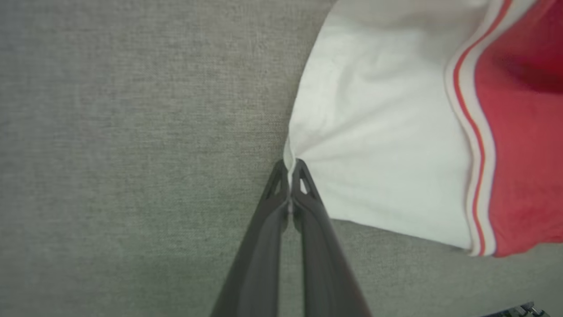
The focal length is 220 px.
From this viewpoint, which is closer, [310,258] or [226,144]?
[310,258]

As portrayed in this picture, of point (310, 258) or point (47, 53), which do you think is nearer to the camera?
point (310, 258)

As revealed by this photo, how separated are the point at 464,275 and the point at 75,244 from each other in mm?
218

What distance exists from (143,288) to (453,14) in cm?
22.9

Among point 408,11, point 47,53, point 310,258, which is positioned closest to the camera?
point 310,258

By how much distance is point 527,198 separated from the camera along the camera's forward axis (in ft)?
0.45

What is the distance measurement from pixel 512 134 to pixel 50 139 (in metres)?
0.26

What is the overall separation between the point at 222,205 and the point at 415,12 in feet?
0.50

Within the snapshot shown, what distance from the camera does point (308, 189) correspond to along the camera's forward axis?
92 mm

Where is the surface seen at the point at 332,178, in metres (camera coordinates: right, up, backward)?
(0.027, -0.011, -0.119)

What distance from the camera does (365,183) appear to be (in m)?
0.12

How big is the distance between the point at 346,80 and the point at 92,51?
12.6cm

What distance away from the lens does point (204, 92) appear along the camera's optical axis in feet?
0.34

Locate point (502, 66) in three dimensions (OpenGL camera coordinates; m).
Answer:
(0.141, 0.058, -0.130)

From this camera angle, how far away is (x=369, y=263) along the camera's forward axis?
123 millimetres

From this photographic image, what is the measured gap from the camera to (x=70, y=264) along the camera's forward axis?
0.10 m

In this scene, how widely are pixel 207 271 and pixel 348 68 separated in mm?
129

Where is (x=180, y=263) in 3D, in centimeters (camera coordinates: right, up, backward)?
(-5.0, -5.2, -10.8)

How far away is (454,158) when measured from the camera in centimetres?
13.0

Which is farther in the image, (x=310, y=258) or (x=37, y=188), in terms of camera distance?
(x=37, y=188)

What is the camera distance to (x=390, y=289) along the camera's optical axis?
127mm

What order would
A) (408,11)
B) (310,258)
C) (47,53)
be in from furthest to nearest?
1. (408,11)
2. (47,53)
3. (310,258)

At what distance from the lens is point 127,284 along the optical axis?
106 millimetres
